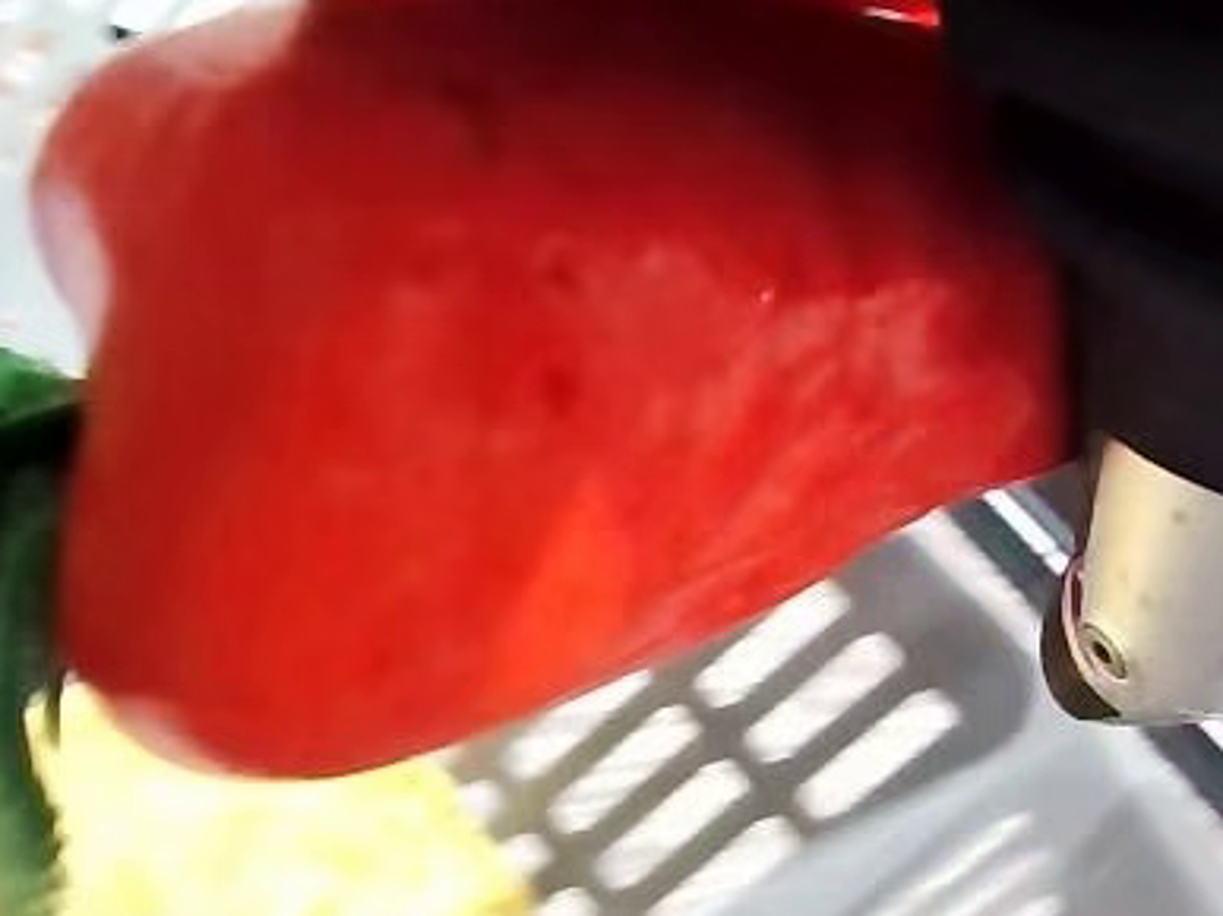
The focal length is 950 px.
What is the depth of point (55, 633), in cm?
6.0
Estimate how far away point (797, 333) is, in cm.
6.4
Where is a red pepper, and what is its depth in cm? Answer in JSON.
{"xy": [545, 292], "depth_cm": 5.7}
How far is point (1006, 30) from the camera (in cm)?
5.6
